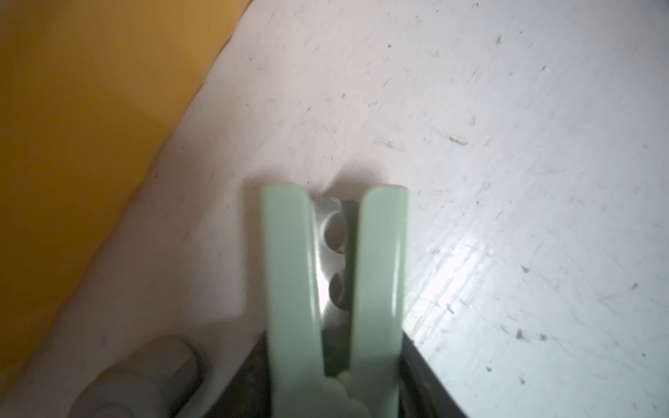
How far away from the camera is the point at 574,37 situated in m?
0.10

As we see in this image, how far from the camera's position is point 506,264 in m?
0.10

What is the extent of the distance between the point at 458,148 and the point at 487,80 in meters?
0.03

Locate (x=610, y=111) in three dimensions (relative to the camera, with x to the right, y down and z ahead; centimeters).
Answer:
(12.0, -3.7, 10.1)

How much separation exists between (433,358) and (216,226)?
10.4 centimetres

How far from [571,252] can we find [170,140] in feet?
0.57

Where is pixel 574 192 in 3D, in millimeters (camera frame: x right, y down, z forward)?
(103, -5, 100)

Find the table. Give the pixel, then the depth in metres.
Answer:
(506, 181), 0.100 metres

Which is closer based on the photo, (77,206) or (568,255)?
(77,206)

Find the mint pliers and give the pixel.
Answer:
[290, 271]

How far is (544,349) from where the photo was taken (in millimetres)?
97

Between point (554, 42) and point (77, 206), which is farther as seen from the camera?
point (554, 42)

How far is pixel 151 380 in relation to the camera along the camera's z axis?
0.244 feet

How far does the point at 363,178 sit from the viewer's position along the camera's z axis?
0.10m

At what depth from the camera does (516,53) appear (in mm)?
102

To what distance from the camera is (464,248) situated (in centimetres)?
9.8

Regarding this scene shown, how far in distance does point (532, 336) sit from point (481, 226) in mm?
47

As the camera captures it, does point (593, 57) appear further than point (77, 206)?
Yes

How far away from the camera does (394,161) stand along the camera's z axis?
10.0 cm
